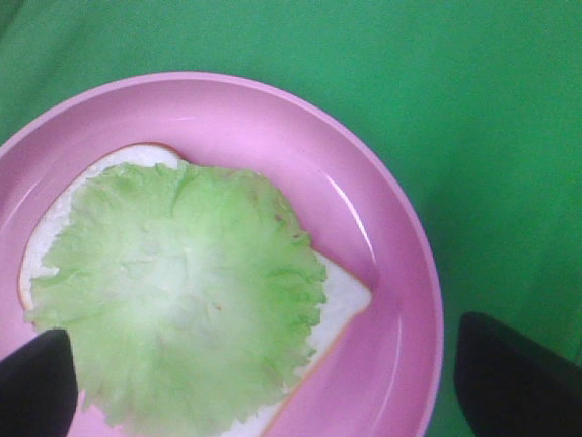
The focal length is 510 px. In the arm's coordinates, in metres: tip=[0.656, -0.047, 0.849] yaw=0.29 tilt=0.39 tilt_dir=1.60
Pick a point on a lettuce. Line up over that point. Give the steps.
Lettuce: at (180, 304)
Where the gripper would land: (229, 302)
Gap right in the image ≈ -0.020 m
Gap up in the image ≈ 0.000 m
Image right, in the arm's axes = (cos(yaw), sin(yaw)) = (cos(0.29), sin(0.29)) = (0.958, 0.286)
Image up, in the arm's axes = (-sin(yaw), cos(yaw)) = (-0.286, 0.958)
Move = gap right * image right + gap up * image up = -0.020 * (0.958, 0.286) + 0.000 * (-0.286, 0.958) = (-0.019, -0.006) m
Goal = tip + move = (0.656, -0.047) + (-0.019, -0.006) = (0.637, -0.053) m
Length of the move = sqrt((-0.019)^2 + (-0.006)^2) = 0.01992 m
Lined up before moving (within 0.02 m)? 0.01992 < 0.02, so yes
